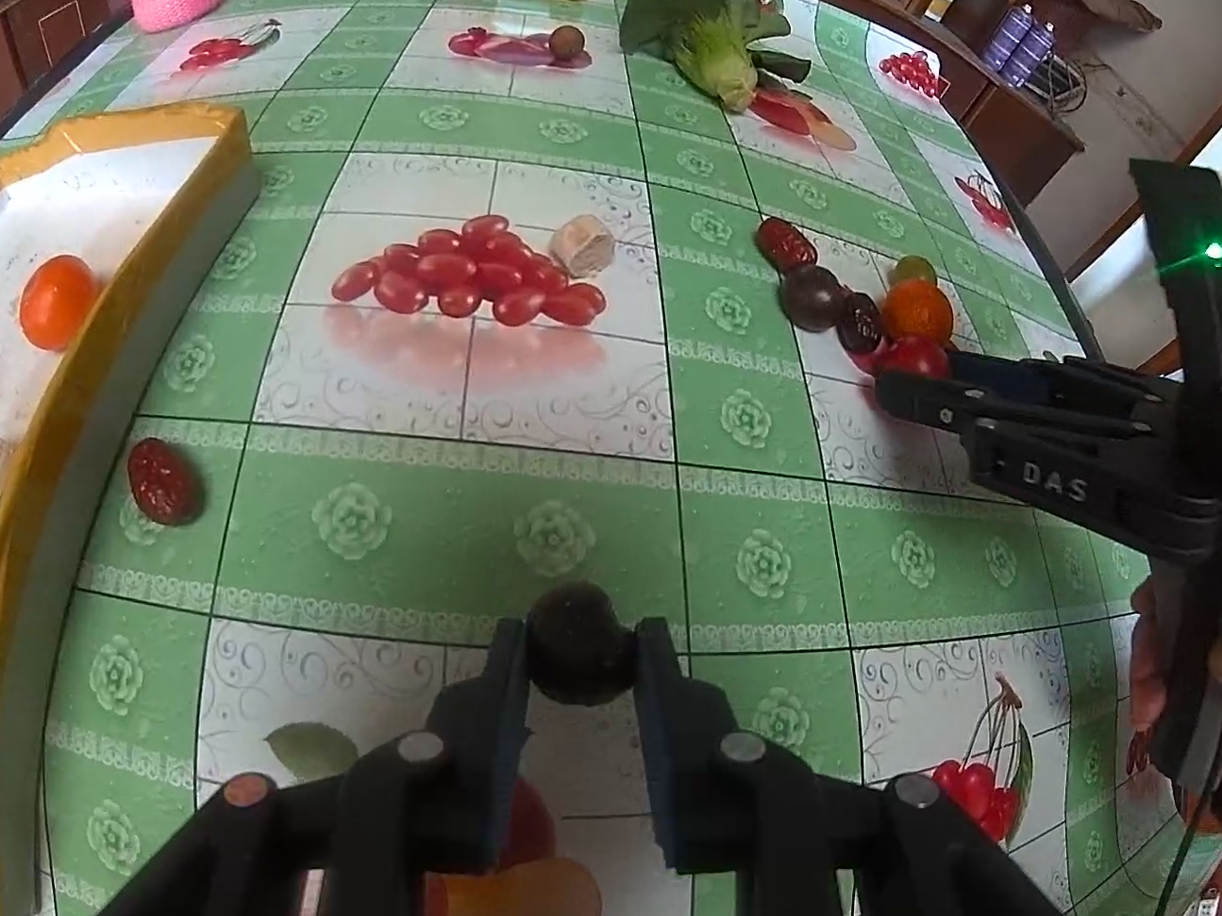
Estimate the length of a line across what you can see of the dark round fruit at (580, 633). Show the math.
Actual size ≈ 2.6 cm
Edge pixels: (576, 581), (586, 705)
Size in pixels = sqrt((586 - 576)^2 + (705 - 581)^2) = 124 px
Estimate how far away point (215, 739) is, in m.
0.120
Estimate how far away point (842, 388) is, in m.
0.213
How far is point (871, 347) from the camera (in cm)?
21.4
